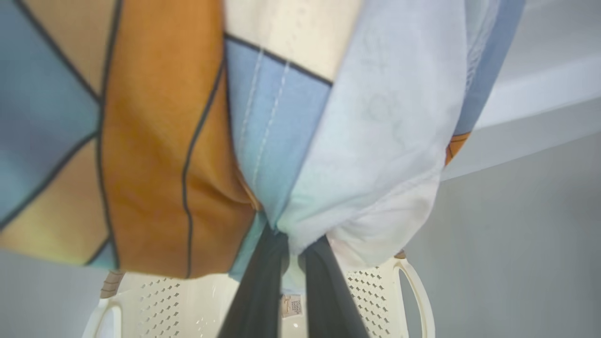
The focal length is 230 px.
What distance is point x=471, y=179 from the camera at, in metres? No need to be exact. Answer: 0.43
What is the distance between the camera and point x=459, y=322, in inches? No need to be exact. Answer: 14
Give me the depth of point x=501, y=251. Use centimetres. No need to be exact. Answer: 40
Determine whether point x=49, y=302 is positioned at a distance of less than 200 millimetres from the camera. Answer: nope
